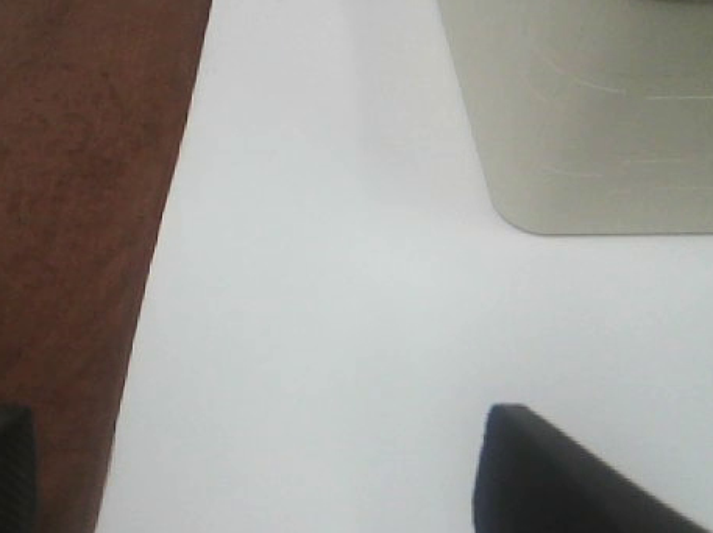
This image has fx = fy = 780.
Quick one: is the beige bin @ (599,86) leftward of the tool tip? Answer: no
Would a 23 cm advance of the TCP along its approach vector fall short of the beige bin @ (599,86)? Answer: yes
